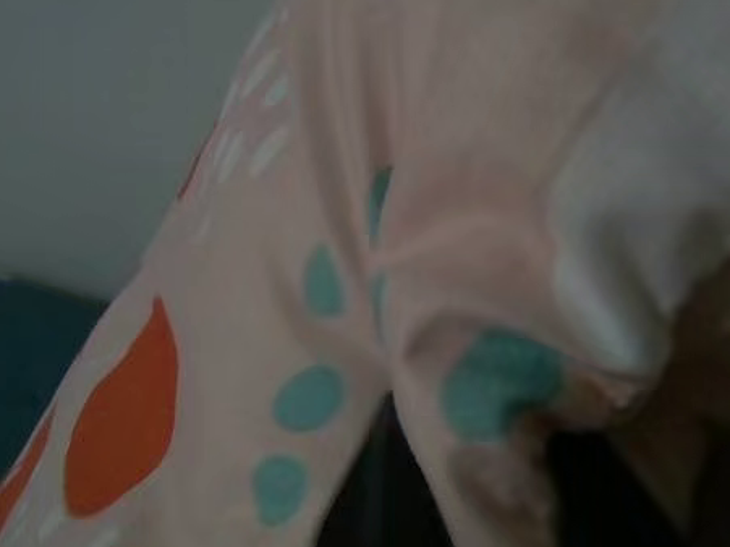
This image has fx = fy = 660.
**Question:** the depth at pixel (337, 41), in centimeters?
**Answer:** 14.0 cm.

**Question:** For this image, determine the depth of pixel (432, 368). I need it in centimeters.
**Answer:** 7.4 cm.

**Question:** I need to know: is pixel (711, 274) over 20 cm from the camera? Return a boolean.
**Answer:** False

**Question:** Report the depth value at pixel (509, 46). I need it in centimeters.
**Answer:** 8.1 cm.

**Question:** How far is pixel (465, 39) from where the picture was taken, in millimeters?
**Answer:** 88 mm.

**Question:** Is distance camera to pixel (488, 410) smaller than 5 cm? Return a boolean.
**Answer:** False

